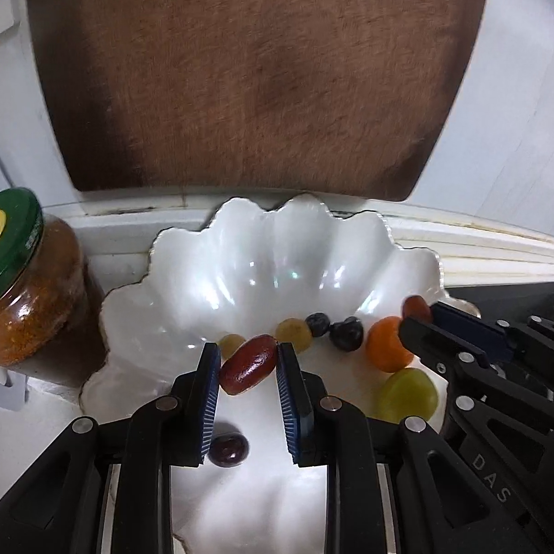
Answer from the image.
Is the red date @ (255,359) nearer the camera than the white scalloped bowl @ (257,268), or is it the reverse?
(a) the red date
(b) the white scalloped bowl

(a) the red date

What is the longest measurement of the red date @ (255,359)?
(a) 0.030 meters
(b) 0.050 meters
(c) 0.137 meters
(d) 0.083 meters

(a) 0.030 meters

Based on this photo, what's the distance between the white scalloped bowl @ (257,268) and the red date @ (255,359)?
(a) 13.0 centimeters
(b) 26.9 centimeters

(a) 13.0 centimeters

